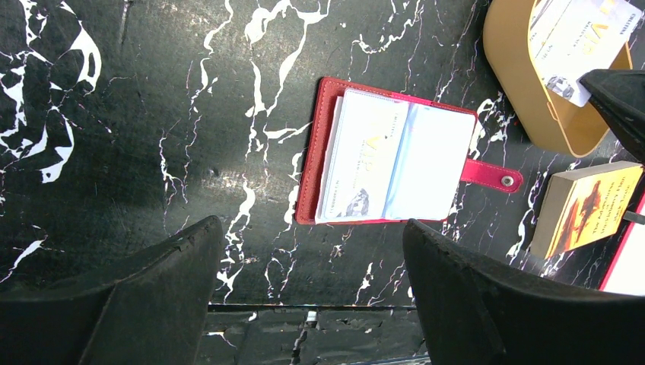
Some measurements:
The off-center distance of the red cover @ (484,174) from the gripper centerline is 15.8 centimetres right.
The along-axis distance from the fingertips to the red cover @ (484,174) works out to 11.9 centimetres.
